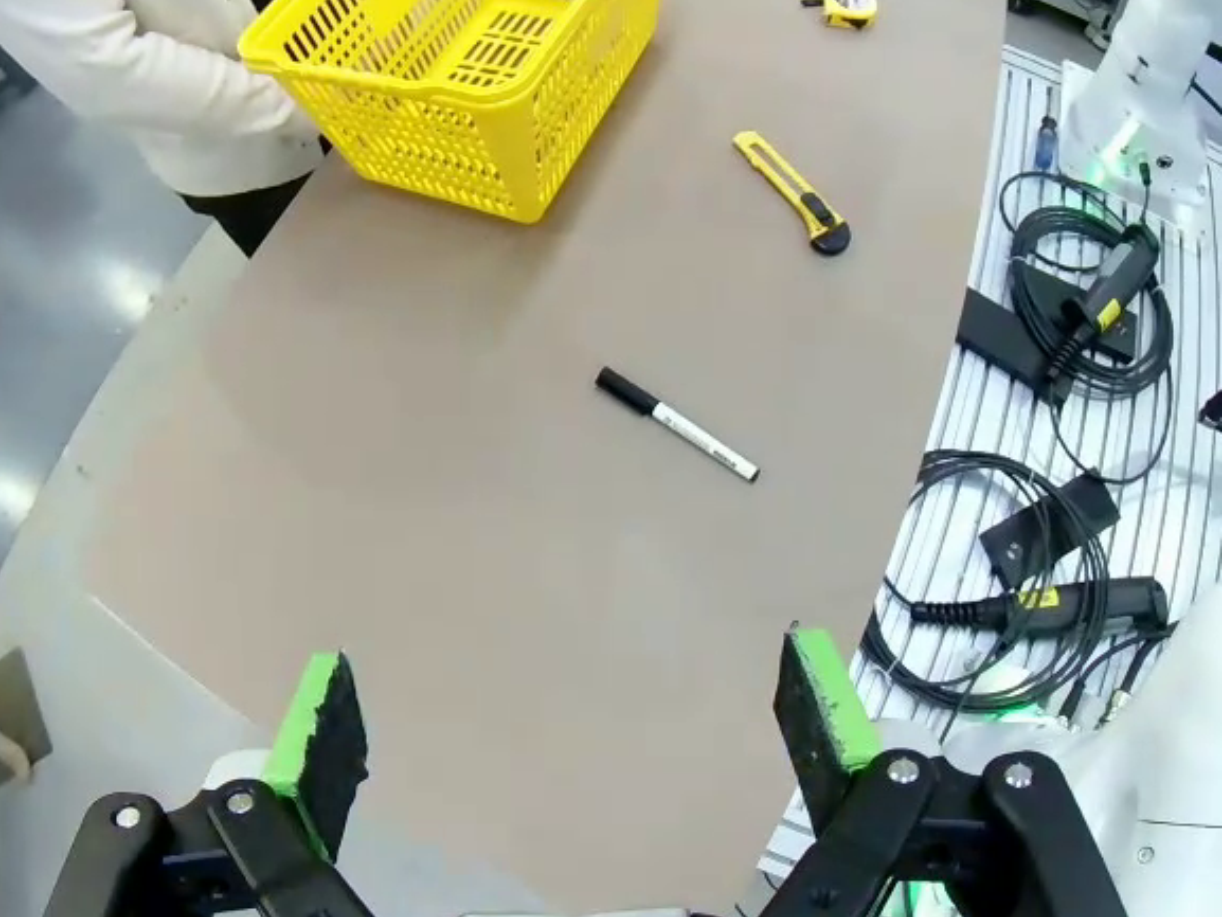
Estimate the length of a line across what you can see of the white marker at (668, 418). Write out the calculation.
Real size ~ 13.3 cm
Edges: (600, 375), (756, 473)
Apparent size = sqrt((756 - 600)**2 + (473 - 375)**2) = 184 px
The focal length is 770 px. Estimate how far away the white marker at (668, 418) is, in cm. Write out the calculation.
Distance from the camera = focal length * real size / apparent size = 770 * 13.3 / 184 = 55.7 cm
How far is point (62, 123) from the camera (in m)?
2.305
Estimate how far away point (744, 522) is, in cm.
51.3
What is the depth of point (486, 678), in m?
0.498
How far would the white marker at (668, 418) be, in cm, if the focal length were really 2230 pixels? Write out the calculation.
Distance from the camera = focal length * real size / apparent size = 2230 * 13.3 / 184 = 161.2 cm
